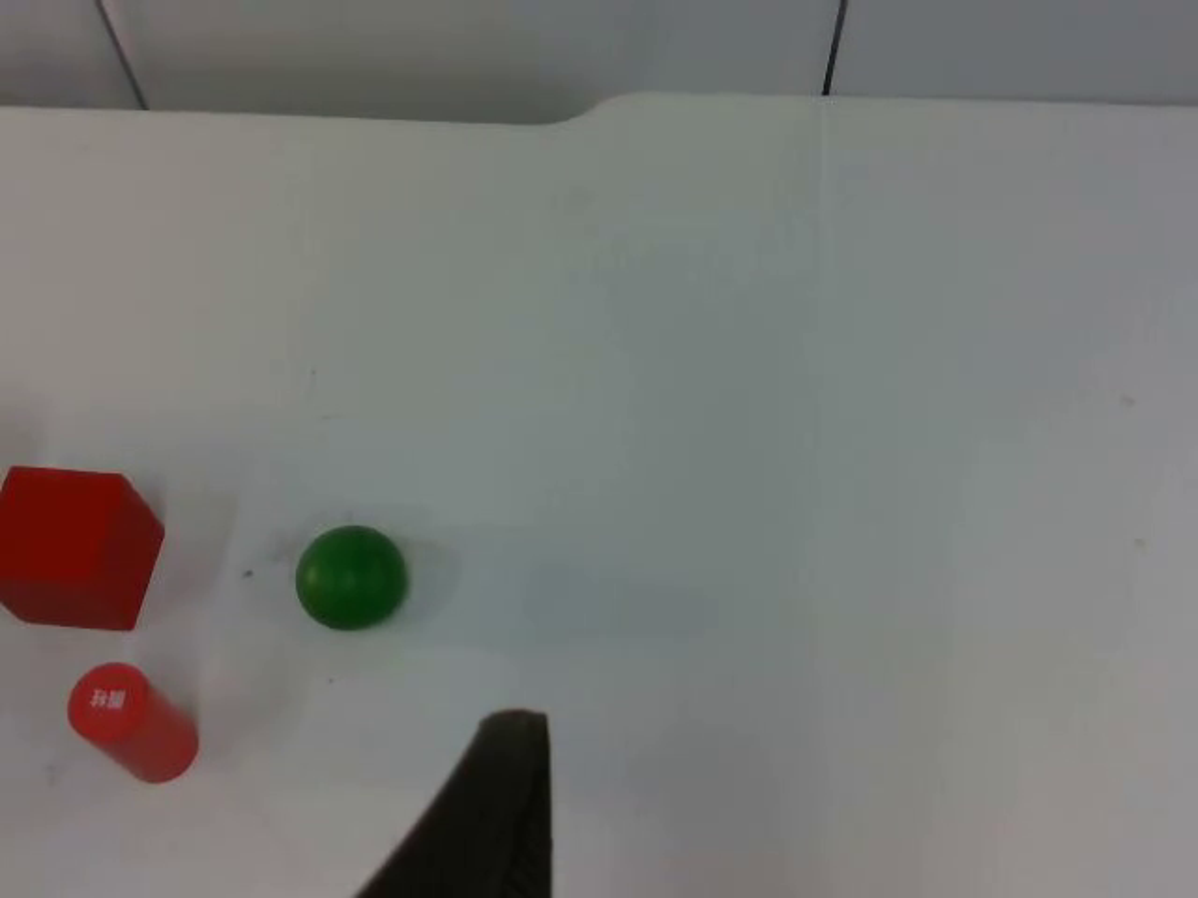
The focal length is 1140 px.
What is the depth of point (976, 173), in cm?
61.7
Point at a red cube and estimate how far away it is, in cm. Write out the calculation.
Pixel: (75, 547)
Edge pixels: (74, 625), (85, 472)
Size in the image = sqrt((85 - 74)^2 + (625 - 472)^2) = 153 px
Real size ≈ 6.5 cm
Depth = focal length * real size / size in the image = 1140 * 6.5 / 153 = 48.4 cm
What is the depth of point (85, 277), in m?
0.581
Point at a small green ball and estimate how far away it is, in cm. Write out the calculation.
Pixel: (350, 579)
Edge pixels: (294, 579), (409, 579)
Size in the image = 409 - 294 = 115 px
Real size ≈ 4.5 cm
Depth = focal length * real size / size in the image = 1140 * 4.5 / 115 = 44.6 cm
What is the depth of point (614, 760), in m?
0.452
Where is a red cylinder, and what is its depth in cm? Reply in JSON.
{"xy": [131, 723], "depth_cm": 40.1}
